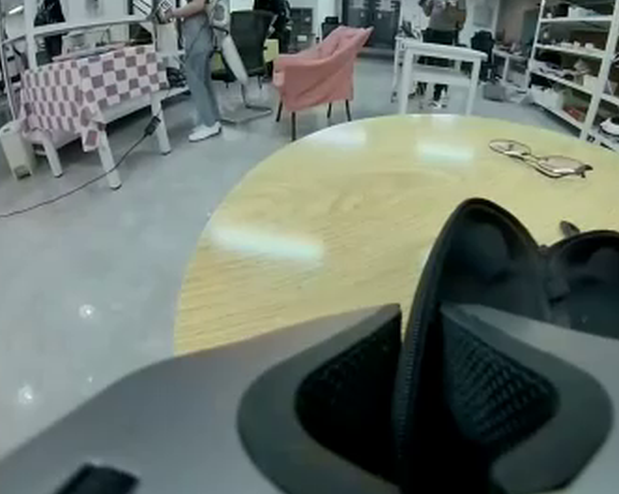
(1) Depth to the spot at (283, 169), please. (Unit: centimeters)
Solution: 26.0 centimeters
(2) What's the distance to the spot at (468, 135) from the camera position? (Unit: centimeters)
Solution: 31.6 centimeters
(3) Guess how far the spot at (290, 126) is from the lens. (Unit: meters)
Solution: 2.426 meters
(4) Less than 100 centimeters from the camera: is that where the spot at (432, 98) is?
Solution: no
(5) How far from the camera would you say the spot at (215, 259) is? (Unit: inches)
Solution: 7.2 inches
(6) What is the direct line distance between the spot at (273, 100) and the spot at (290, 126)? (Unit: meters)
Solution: 1.033 meters
